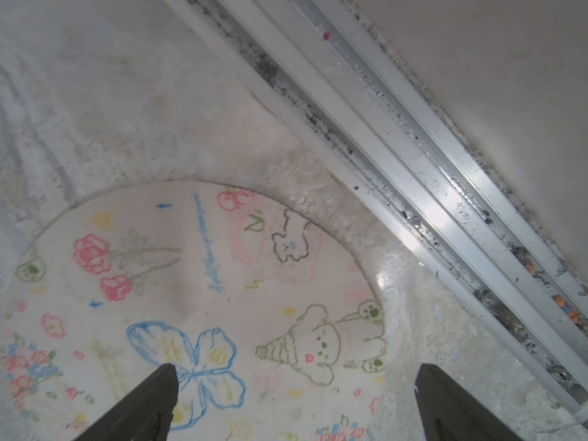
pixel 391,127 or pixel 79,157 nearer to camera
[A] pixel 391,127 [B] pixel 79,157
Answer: [B]
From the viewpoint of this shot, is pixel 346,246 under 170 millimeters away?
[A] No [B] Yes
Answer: [B]
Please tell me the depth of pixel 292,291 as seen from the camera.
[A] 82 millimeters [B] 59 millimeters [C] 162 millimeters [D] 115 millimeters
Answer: [D]
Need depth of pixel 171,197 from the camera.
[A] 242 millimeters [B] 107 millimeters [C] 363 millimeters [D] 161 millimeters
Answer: [B]
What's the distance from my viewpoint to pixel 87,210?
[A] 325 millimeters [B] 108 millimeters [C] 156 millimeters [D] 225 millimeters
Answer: [B]
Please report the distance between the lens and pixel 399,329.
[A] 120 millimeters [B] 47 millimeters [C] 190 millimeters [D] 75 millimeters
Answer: [A]
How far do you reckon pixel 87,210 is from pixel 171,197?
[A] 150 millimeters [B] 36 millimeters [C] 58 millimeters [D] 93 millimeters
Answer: [B]
